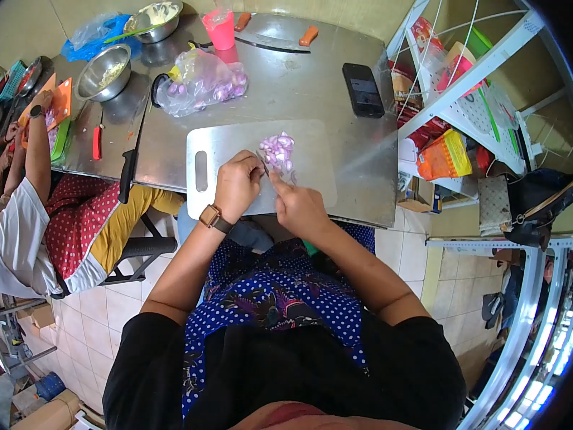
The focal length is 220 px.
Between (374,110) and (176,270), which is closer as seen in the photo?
(176,270)

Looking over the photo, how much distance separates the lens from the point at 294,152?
0.427 meters

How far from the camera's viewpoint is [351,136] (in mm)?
442

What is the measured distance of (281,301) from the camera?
24.8 cm

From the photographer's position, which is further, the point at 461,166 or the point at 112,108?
the point at 461,166

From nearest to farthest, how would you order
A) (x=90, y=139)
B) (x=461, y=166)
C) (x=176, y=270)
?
(x=176, y=270) < (x=90, y=139) < (x=461, y=166)

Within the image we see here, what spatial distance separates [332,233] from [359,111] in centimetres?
30.3

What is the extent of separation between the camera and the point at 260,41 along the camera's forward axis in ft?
1.474

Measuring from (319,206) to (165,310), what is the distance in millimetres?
314

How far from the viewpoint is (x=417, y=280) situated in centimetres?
118.3

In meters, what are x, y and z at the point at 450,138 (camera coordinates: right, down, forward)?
(0.528, -0.235, 0.519)

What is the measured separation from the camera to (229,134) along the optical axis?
0.418 metres

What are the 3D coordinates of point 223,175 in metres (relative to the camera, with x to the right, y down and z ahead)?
(-0.098, -0.061, 0.329)

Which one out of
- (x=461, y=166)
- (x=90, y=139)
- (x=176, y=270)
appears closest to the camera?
(x=176, y=270)

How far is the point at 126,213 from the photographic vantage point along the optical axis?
563 millimetres

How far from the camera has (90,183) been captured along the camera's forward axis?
585mm

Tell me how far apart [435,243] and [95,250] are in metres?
1.745

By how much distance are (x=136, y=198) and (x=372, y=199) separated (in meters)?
0.675

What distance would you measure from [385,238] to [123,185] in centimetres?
125.6

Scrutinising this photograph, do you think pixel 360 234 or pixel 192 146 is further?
pixel 360 234

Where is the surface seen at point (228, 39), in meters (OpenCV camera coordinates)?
(-0.137, -0.457, 0.420)

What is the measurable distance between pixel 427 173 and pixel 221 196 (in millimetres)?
732

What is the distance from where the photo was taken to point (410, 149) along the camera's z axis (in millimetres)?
669
